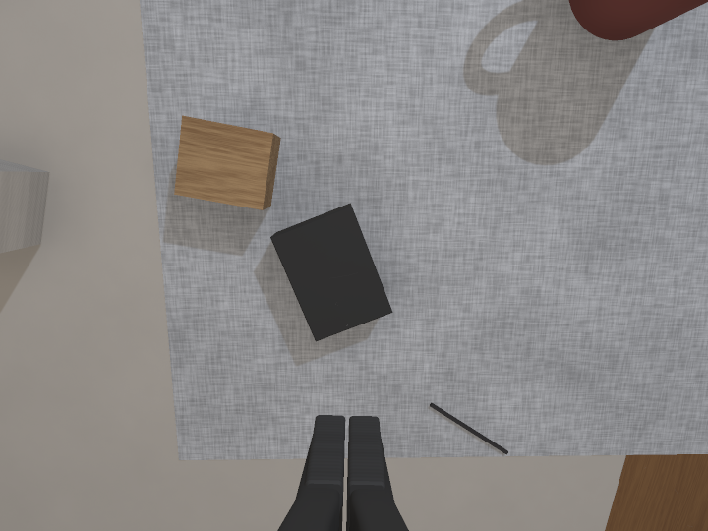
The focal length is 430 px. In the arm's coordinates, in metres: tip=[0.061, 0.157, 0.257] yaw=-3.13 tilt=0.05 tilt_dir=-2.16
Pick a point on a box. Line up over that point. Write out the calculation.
Box: pixel (331, 272)
Spot straight below the gripper: (343, 286)
Offset right in the image ≈ -0.008 m
Offset up in the image ≈ 0.008 m
Image right, in the arm's axes = (cos(yaw), sin(yaw)) = (cos(-3.13), sin(-3.13)) = (-1.000, -0.012)
Image up, in the arm's axes = (-sin(yaw), cos(yaw)) = (0.012, -1.000)
Move = offset right × image right + offset up × image up = -0.008 × (-1.000, -0.012) + 0.008 × (0.012, -1.000) = (0.008, -0.008) m
New position = tip + move = (0.061, 0.157) + (0.008, -0.008) = (0.069, 0.149) m
Length of the move = √(0.008² + (-0.008)²) = 0.011 m
Lined up before moving (within 0.02 m)? 0.011 < 0.02, so yes
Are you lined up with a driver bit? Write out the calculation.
Driver bit: pixel (468, 428)
Spot straight below the gripper: (343, 286)
Offset right in the image ≈ 0.100 m
Offset up in the image ≈ -0.118 m
Image right, in the arm's axes = (cos(yaw), sin(yaw)) = (cos(-3.13), sin(-3.13)) = (-1.000, -0.012)
Image up, in the arm's axes = (-sin(yaw), cos(yaw)) = (0.012, -1.000)
Move = offset right × image right + offset up × image up = 0.100 × (-1.000, -0.012) + (-0.118) × (0.012, -1.000) = (-0.101, 0.117) m
New position = tip + move = (0.061, 0.157) + (-0.101, 0.117) = (-0.040, 0.274) m
Length of the move = √((-0.101)² + 0.117²) = 0.155 m
Lined up (within 0.02 m)? 0.155 ≥ 0.02, so no
